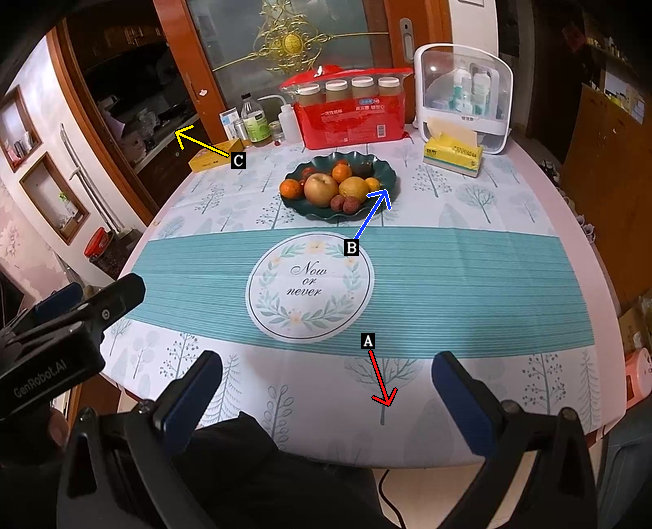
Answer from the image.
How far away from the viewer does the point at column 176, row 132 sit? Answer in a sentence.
The estimated depth of the point at column 176, row 132 from the camera is 1.342 m.
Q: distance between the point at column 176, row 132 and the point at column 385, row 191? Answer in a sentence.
The 3D distance between the point at column 176, row 132 and the point at column 385, row 191 comes to 1.765 m.
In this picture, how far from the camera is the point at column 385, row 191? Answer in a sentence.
In this image, the depth of the point at column 385, row 191 is roughly 0.446 m.
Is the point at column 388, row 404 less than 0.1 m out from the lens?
No.
